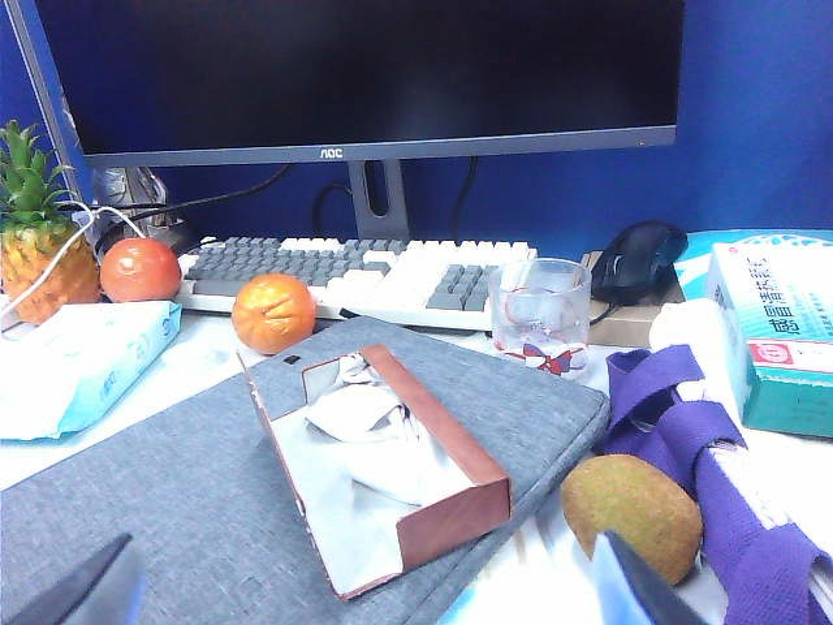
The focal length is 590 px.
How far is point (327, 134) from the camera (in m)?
0.566
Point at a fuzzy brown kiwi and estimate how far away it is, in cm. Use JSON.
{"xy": [633, 514], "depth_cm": 28.2}
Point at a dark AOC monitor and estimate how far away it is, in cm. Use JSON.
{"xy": [366, 72], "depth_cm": 52.9}
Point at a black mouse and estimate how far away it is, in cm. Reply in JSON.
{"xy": [635, 258], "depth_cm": 51.6}
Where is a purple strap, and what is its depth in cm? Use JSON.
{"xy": [691, 448], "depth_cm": 30.6}
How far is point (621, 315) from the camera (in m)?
0.509
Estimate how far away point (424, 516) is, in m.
0.276
